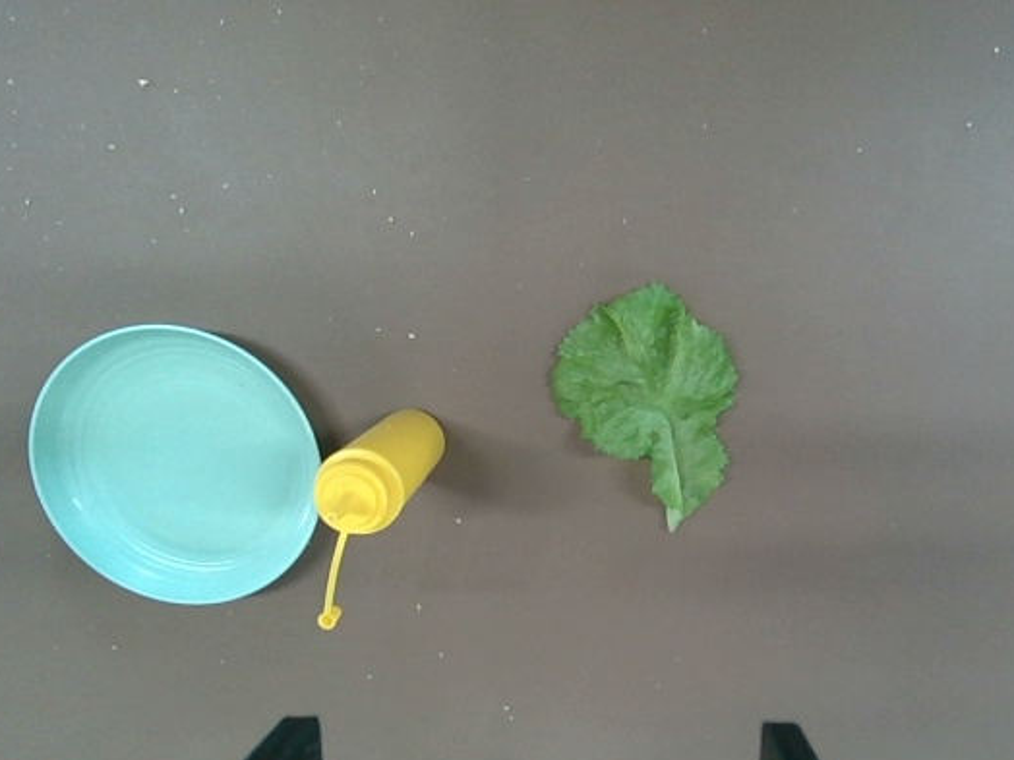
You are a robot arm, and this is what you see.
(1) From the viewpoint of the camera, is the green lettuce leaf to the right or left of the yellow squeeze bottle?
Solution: right
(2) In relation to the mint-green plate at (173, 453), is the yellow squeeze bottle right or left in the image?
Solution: right
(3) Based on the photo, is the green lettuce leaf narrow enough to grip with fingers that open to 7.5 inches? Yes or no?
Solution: Yes
